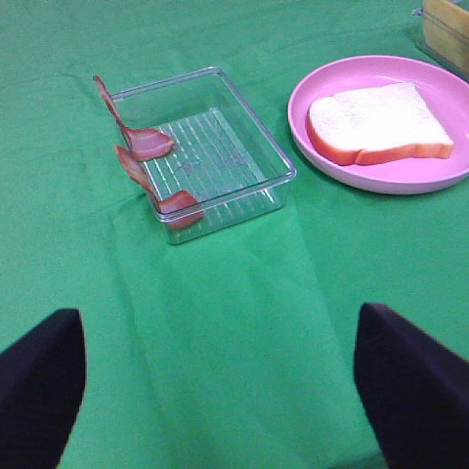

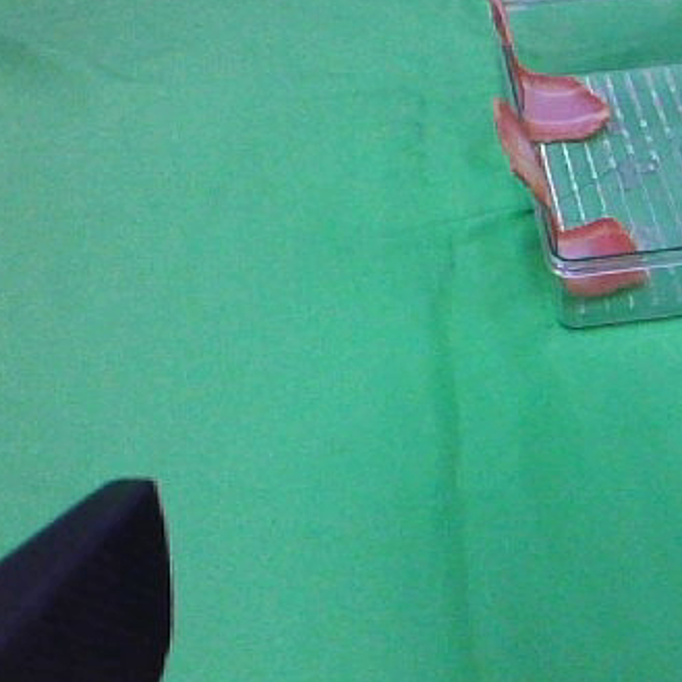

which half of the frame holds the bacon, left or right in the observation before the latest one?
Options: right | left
left
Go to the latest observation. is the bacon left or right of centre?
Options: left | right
right
